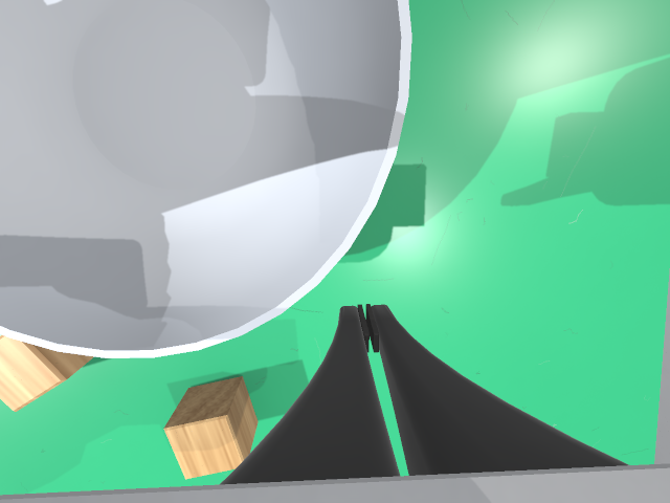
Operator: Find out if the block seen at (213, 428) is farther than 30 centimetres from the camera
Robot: no
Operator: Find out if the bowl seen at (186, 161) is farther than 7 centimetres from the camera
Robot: yes
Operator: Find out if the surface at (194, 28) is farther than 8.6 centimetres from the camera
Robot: yes
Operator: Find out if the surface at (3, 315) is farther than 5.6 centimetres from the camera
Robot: yes
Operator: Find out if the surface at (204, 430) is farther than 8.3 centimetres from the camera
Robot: yes
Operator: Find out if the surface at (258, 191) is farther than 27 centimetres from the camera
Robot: no
